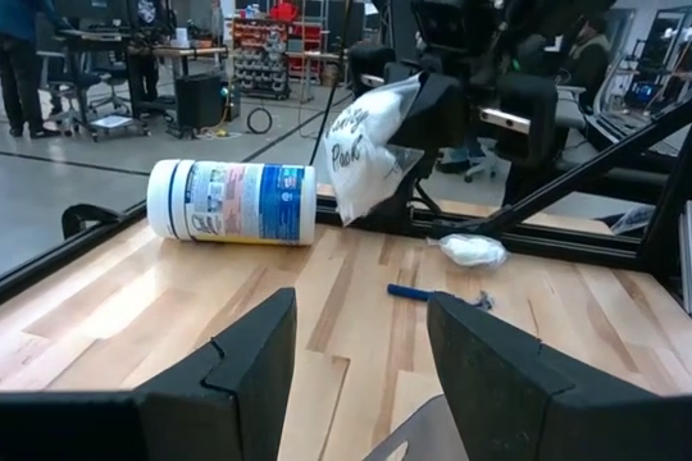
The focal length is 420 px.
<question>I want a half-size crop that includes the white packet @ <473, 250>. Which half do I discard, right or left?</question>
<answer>Left</answer>
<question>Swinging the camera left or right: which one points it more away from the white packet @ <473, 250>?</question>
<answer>Left</answer>
